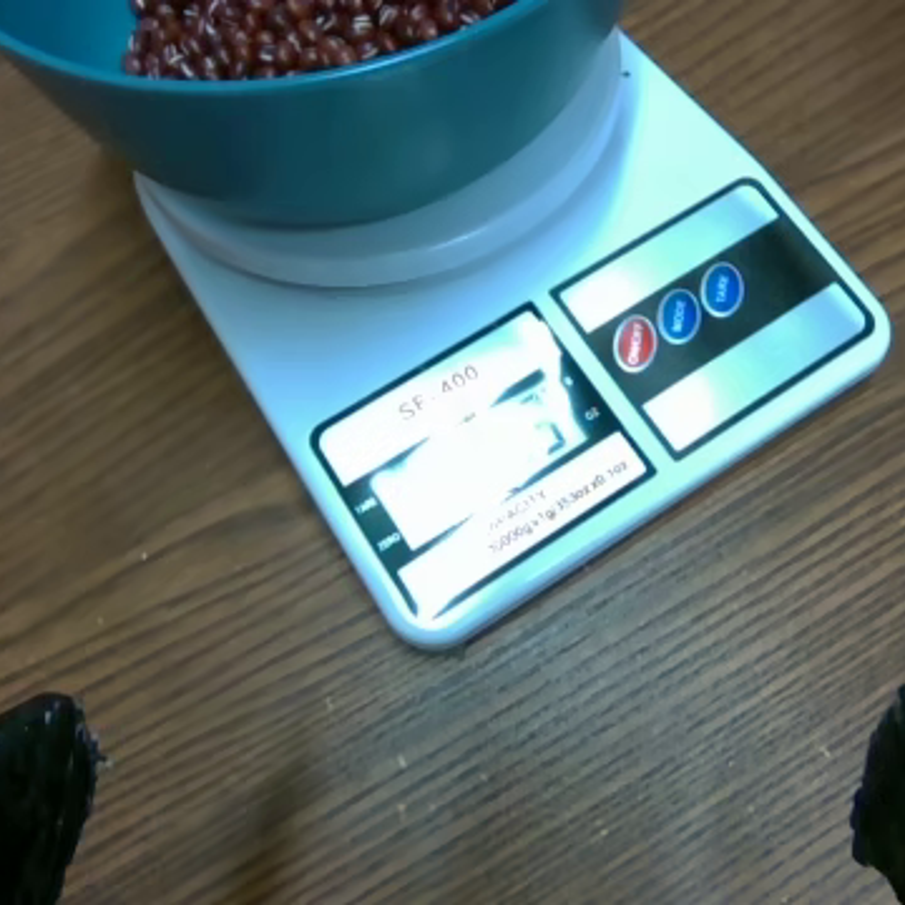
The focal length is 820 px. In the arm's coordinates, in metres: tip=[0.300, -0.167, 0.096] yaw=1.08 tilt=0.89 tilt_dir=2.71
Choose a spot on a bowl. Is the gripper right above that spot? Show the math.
Bowl: pixel (333, 147)
Going straight down, the gripper lands at: (516, 788)
Offset right in the picture ≈ -0.033 m
Offset up in the picture ≈ 0.112 m
Picture right, in the arm's axes = (cos(yaw), sin(yaw)) = (cos(1.08), sin(1.08)) = (0.471, 0.882)
Picture up, in the arm's axes = (-sin(yaw), cos(yaw)) = (-0.882, 0.471)
Move = offset right × picture right + offset up × picture up = -0.033 × (0.471, 0.882) + 0.112 × (-0.882, 0.471) = (-0.114, 0.024) m
New position = tip + move = (0.300, -0.167) + (-0.114, 0.024) = (0.186, -0.143) m
Distance to move = √((-0.114)² + 0.024²) = 0.116 m
Lined up (within 0.02 m)? 0.116 ≥ 0.02, so no
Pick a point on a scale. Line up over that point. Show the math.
Scale: pixel (529, 350)
Going straight down, the gripper lands at: (516, 788)
Offset right in the picture ≈ 0.004 m
Offset up in the picture ≈ 0.104 m
Picture right, in the arm's axes = (cos(yaw), sin(yaw)) = (cos(1.08), sin(1.08)) = (0.471, 0.882)
Picture up, in the arm's axes = (-sin(yaw), cos(yaw)) = (-0.882, 0.471)
Move = offset right × picture right + offset up × picture up = 0.004 × (0.471, 0.882) + 0.104 × (-0.882, 0.471) = (-0.090, 0.053) m
New position = tip + move = (0.300, -0.167) + (-0.090, 0.053) = (0.210, -0.114) m
Distance to move = √((-0.090)² + 0.053²) = 0.104 m
Already lined up (within 0.02 m)? 0.104 ≥ 0.02, so no
